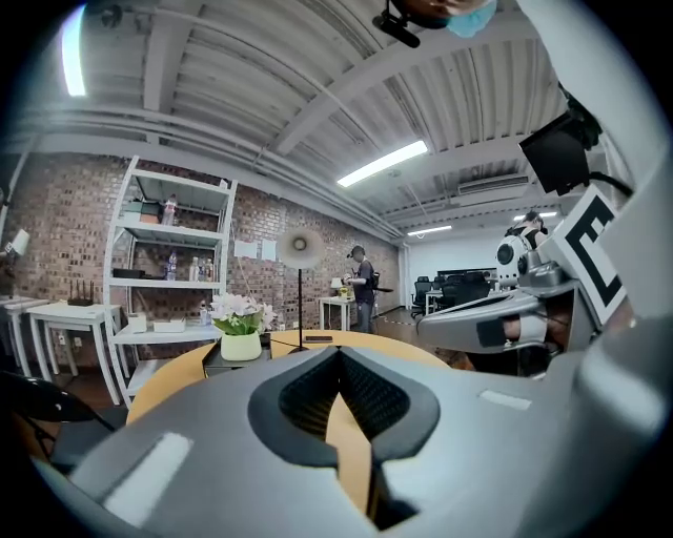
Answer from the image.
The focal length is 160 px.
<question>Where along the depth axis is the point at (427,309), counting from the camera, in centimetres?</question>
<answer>328.1 centimetres from the camera.</answer>
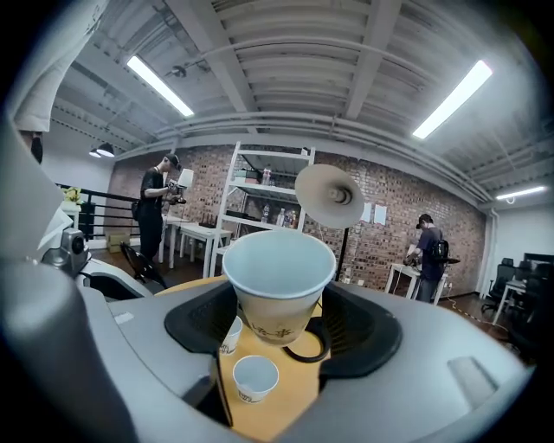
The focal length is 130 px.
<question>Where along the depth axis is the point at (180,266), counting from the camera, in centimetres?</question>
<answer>175.4 centimetres from the camera.</answer>
